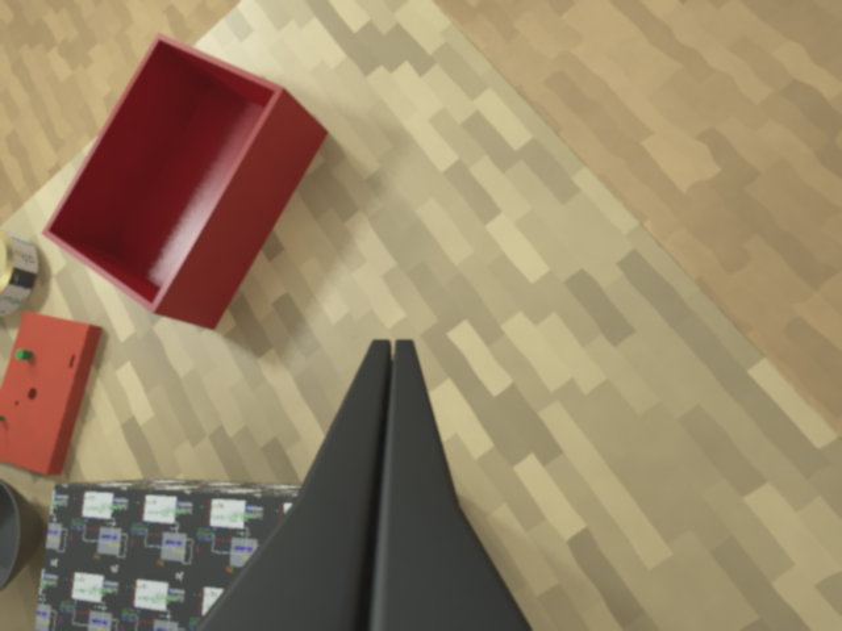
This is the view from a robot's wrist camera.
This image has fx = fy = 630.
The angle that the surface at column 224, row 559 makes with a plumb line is 90°.
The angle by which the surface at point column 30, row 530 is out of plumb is 32°.
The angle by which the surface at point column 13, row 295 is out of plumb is 0°.
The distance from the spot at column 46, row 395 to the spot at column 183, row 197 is 22 cm.
